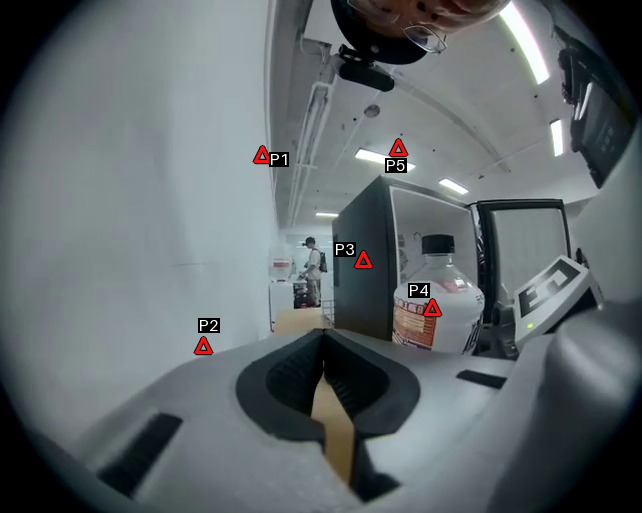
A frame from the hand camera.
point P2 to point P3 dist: 422 mm
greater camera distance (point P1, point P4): point P1
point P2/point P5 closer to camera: point P2
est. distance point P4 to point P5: 4007 mm
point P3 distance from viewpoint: 372 mm
